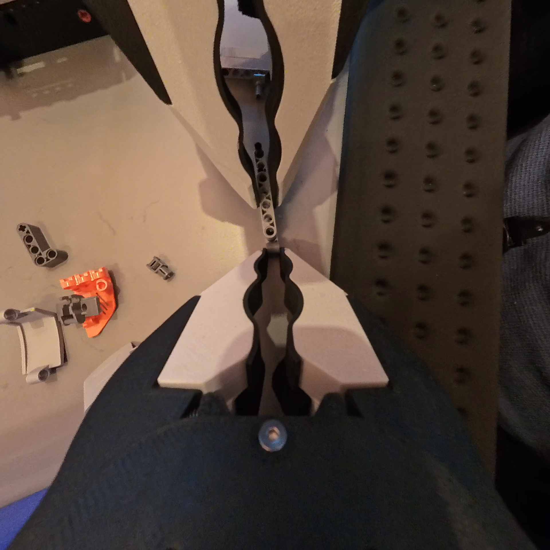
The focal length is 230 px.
Camera-to-spot at (68, 58) range (m)? Just the number. -> 0.164
If I'm looking through this camera, how far away is the big dark studded plate at (422, 208) (m)? Just the number. -> 0.136
Depth to the dark grey angled beam at (38, 244), please. I need it in m. Just the number. -> 0.147
Checking: how far is the tiny dark pin connector at (160, 267) from my camera right now (m)? Just the number. -> 0.147
